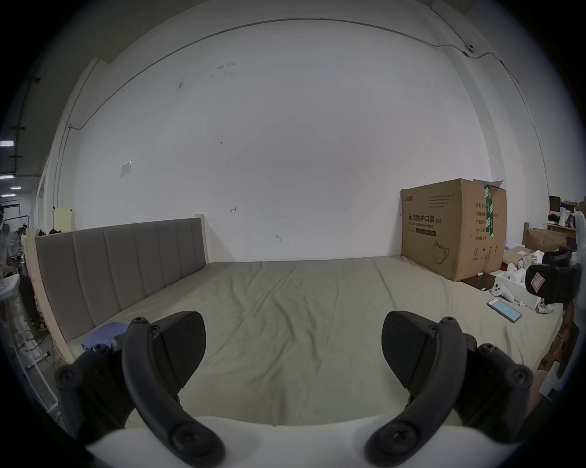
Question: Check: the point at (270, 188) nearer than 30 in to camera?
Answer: No

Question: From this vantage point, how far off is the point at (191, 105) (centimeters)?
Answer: About 112.4 cm.

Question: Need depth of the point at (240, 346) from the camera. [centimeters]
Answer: Roughly 38.0 cm.

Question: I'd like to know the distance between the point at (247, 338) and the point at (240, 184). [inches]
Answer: 41.8 in

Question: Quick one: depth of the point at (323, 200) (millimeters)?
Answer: Around 1188 mm.

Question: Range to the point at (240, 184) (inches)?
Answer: Looks like 47.6 in.

